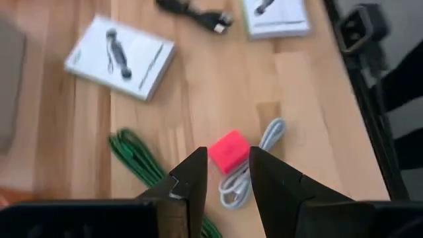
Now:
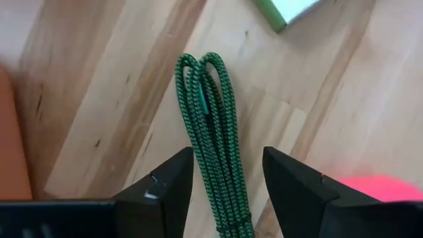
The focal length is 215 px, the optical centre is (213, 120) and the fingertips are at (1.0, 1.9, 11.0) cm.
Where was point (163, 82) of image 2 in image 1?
[108, 157]
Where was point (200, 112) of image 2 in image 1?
[129, 156]
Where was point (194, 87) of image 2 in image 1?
[122, 147]
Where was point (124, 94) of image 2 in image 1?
[91, 168]
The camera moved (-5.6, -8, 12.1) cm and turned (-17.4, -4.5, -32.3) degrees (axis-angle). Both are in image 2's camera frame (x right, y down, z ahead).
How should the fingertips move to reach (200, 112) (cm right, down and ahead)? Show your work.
Same point in image 1: (129, 156)
Lens distortion: small
Without the rotation = (129, 156) rotated by (17.4, 4.5, 32.3) degrees = (157, 47)
Disparity in y = 47 - 112 = -65 px
Pixels from centre = 47 - 120 = -73 px
Depth = (focal length · move down - pixels from centre · move ahead) / disparity = (215 · (-8) - (-73) · 12.1) / (-65) = (-1720 - (-883.3)) / (-65) = -836.7 / (-65) = 12.9 cm
Right of the camera = (x - centre x) · depth / focal length = (200 - 213) · 12.9 / 215 = -0.8 cm
Down from the camera = (y - centre y) · depth / focal length = (112 - 120) · 12.9 / 215 = -0.5 cm
Offset = (right, down, depth) - fingertips = (-0.8, -0.5, 12.9) - (1.0, 1.9, 11.0) = (-1.8, -2.4, 1.9) cm
Between the fingers? no
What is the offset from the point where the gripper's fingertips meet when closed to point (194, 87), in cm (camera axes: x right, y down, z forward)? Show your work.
Same point in image 1: (122, 147)
Lens distortion: small
Without the rotation = (122, 147) rotated by (17.4, 4.5, 32.3) degrees = (155, 35)
Disparity in y = 35 - 87 = -52 px
Pixels from centre = 35 - 120 = -85 px
Depth = (focal length · move down - pixels from centre · move ahead) / disparity = (215 · (-8) - (-85) · 12.1) / (-52) = (-1720 - (-1028.5)) / (-52) = -691.5 / (-52) = 13.3 cm
Right of the camera = (x - centre x) · depth / focal length = (194 - 213) · 13.3 / 215 = -1.2 cm
Down from the camera = (y - centre y) · depth / focal length = (87 - 120) · 13.3 / 215 = -2.0 cm
Offset = (right, down, depth) - fingertips = (-1.2, -2.0, 13.3) - (1.0, 1.9, 11.0) = (-2.2, -3.9, 2.3) cm
Between the fingers? no
